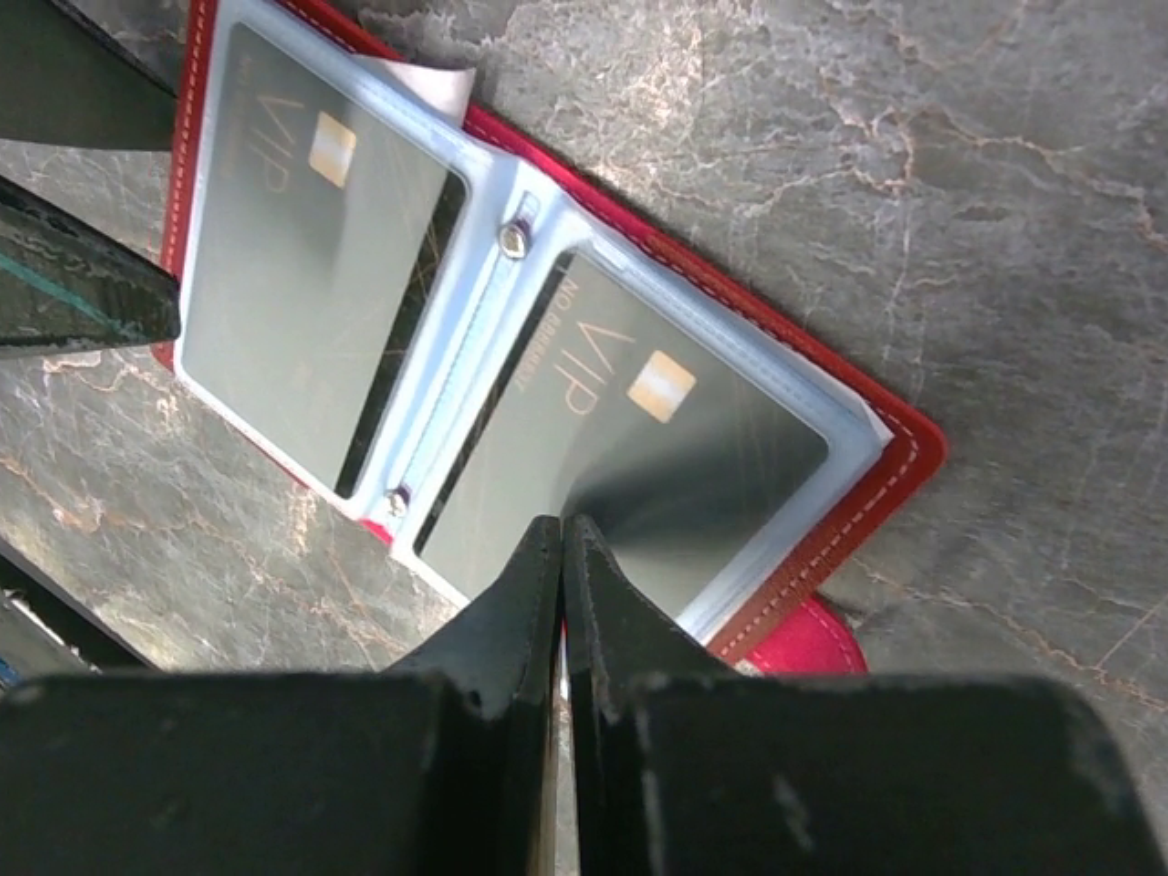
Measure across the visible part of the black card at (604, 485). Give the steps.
True span ≈ 5.3 cm
Endpoints: (490, 400), (720, 571)
Apparent span = √((720 − 490)² + (571 − 400)²) = 287 px
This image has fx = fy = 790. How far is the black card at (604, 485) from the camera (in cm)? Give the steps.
Depth = focal length × true span / apparent span = 790 × 5.3 / 287 = 14.6 cm
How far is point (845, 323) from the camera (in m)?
0.122
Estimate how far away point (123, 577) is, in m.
0.276
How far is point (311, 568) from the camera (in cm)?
21.8
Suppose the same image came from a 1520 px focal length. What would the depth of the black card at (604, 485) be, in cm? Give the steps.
Depth = focal length × true span / apparent span = 1520 × 5.3 / 287 = 28.1 cm
